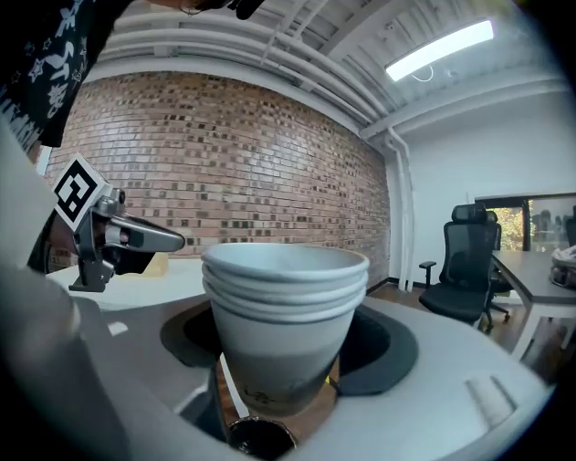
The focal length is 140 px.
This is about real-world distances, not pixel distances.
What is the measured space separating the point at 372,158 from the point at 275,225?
1.900m

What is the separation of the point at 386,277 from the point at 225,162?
2651 millimetres

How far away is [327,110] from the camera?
4.248 ft

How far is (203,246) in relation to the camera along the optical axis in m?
0.784

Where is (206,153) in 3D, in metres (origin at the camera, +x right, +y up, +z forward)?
(-0.543, 0.509, 0.767)

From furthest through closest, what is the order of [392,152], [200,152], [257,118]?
[392,152], [257,118], [200,152]

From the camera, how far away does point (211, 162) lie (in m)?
0.787

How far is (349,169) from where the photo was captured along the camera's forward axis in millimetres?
1452

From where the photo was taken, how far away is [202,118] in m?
0.720

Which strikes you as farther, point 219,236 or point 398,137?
point 398,137

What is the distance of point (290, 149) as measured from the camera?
1.072 m

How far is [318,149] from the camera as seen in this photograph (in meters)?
1.219

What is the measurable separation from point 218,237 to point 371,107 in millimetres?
2236

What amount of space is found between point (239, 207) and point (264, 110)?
2.887ft

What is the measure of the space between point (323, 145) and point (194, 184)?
1234mm

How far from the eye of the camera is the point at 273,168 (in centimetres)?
100.2

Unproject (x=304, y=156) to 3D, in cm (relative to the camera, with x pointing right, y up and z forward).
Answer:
(14.9, 66.3, 114.1)

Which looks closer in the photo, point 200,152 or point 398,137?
point 200,152

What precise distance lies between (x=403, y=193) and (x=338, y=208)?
1.218m

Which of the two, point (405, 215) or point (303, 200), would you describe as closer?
point (303, 200)

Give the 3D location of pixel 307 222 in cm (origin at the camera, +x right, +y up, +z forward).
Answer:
(16.2, 7.0, 116.0)

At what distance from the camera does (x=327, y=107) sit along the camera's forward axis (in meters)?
1.298

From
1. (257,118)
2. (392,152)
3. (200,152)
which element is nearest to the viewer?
(200,152)
